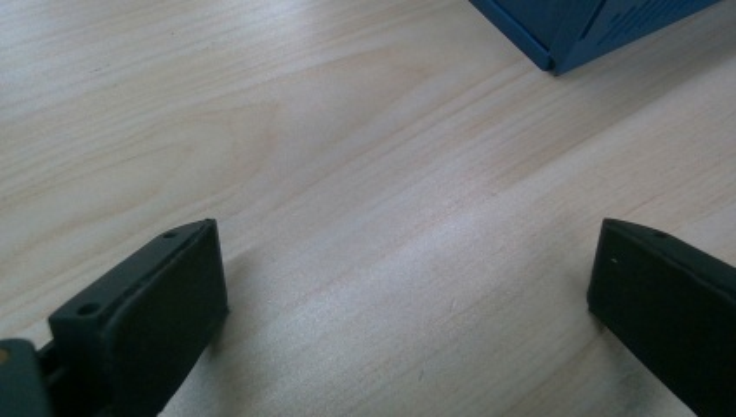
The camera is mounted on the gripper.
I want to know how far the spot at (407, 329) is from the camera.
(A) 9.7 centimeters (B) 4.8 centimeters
A
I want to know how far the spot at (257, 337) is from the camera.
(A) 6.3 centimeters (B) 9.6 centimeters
B
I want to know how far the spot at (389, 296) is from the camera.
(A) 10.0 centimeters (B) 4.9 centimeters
A
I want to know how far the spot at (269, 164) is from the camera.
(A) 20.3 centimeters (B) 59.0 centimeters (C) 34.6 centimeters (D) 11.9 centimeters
D
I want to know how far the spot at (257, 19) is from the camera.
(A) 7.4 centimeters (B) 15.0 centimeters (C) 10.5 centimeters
B
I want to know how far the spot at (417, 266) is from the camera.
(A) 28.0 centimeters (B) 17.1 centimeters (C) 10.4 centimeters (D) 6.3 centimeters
C
